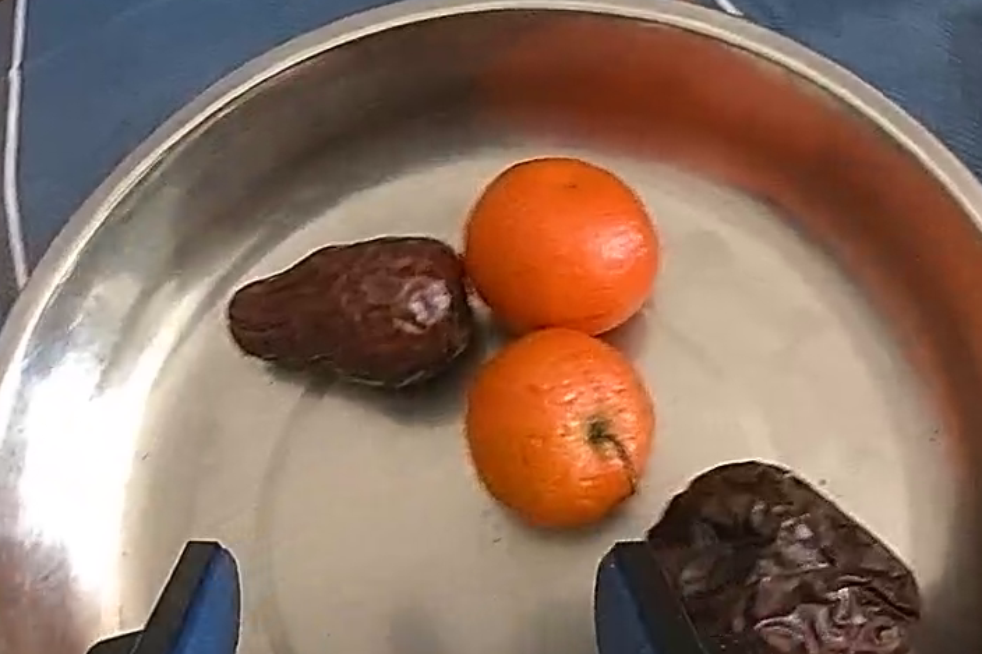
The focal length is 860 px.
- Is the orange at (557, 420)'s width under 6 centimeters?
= Yes.
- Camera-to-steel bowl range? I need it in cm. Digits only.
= 16.5
